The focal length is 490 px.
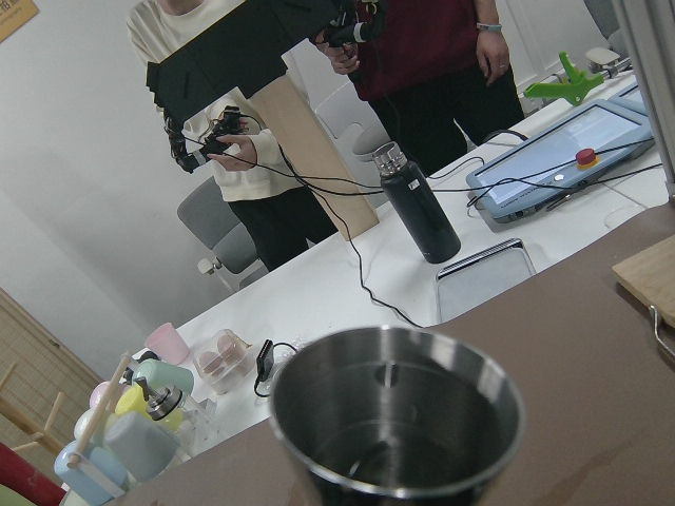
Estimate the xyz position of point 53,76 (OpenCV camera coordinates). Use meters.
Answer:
(-1.230, -0.776, 2.110)

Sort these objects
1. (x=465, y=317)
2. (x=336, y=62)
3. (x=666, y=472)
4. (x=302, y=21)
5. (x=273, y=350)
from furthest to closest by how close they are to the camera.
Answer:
(x=336, y=62) > (x=302, y=21) > (x=273, y=350) > (x=465, y=317) > (x=666, y=472)

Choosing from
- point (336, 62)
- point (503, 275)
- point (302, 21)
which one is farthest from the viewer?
point (336, 62)

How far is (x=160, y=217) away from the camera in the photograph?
2.418 meters

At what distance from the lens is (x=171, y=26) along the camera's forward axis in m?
1.282

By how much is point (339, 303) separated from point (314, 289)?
122 mm

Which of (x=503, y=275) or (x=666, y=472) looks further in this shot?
(x=503, y=275)

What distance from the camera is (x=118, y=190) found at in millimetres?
2338

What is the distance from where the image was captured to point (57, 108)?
216.2cm

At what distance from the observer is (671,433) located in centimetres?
34.1

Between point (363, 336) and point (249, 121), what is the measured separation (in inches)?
50.28

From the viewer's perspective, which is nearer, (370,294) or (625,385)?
(625,385)

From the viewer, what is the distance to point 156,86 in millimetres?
998

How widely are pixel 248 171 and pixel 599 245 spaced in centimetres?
112.5

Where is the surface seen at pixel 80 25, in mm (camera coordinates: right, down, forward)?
(-1082, -968, 2053)

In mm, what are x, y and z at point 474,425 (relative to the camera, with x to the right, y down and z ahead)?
(65, 81, 235)

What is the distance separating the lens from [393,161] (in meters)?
0.800

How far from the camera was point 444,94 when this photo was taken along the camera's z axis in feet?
4.705

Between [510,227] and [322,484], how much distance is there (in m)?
0.735

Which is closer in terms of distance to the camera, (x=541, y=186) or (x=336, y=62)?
(x=541, y=186)

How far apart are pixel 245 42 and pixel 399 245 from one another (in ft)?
1.657

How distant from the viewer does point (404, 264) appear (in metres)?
0.943

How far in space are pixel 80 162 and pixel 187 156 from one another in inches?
48.54
